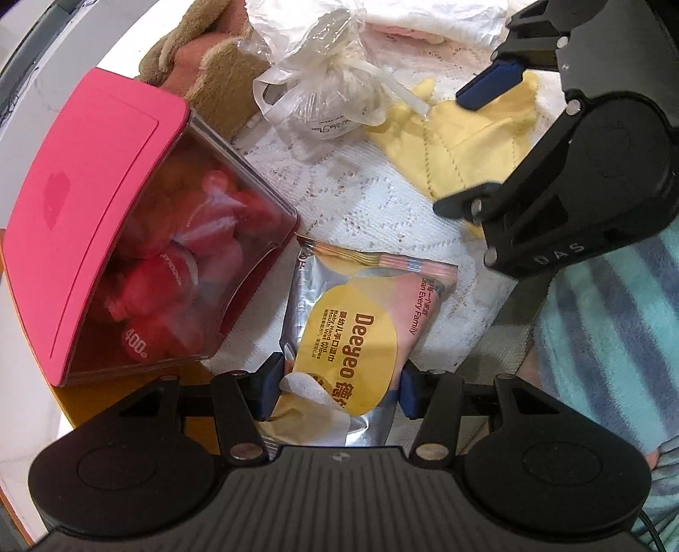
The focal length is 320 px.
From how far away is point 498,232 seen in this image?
0.114 m

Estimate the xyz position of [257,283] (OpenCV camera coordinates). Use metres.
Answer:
(-0.044, -0.002, 0.173)

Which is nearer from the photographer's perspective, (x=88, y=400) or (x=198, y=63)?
(x=88, y=400)

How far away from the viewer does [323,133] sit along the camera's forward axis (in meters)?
0.168

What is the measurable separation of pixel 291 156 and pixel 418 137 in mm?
75

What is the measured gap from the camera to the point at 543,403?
0.223 ft

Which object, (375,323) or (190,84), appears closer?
(375,323)

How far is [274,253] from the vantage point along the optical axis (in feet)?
0.557

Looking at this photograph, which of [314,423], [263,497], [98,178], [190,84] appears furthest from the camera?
[190,84]

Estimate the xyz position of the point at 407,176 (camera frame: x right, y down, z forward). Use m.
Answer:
(0.037, -0.059, 0.162)

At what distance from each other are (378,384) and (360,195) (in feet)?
0.325

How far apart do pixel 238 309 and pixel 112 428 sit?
0.389ft

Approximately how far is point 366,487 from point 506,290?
13.9 cm

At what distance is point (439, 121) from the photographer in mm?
162

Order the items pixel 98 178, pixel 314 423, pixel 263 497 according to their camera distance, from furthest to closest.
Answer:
pixel 314 423, pixel 98 178, pixel 263 497

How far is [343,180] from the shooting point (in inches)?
6.58

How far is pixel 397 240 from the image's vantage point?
0.159 metres

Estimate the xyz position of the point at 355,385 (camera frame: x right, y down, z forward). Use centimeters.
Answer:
(0.7, 3.8, 11.6)

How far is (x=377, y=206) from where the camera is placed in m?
0.162

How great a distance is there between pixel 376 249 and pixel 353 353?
2.44 inches

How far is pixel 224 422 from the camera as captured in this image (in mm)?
68

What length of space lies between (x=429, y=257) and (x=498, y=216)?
0.153 feet

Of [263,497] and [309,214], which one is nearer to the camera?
[263,497]
